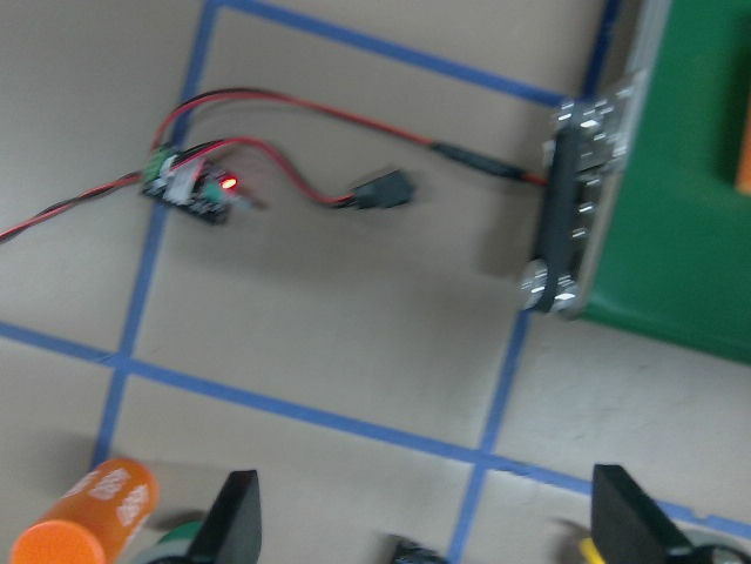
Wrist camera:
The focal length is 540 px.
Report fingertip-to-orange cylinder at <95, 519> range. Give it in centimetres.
It's 21.3 cm.

